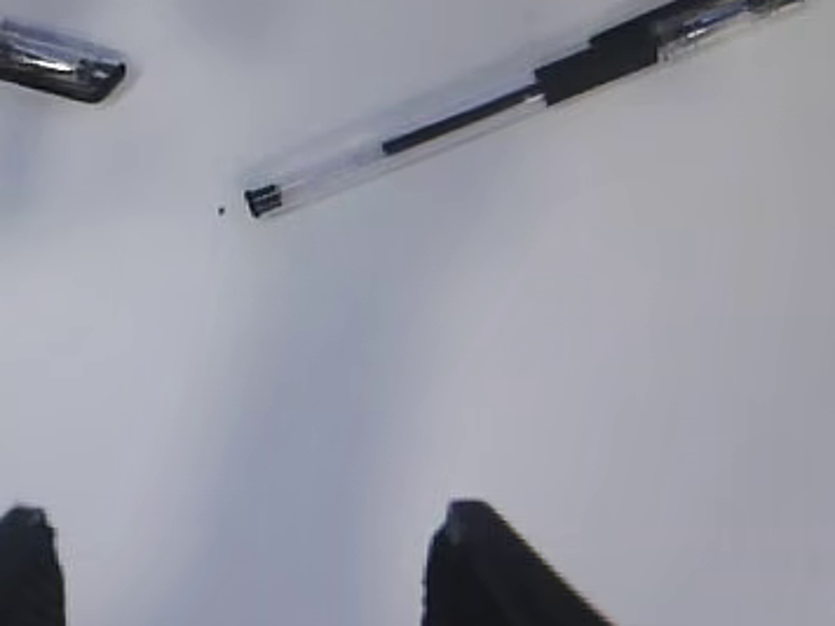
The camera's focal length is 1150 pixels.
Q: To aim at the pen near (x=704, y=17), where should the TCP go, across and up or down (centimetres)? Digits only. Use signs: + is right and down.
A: 12.4, -1.6
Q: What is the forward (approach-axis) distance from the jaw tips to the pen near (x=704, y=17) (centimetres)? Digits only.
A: 19.7
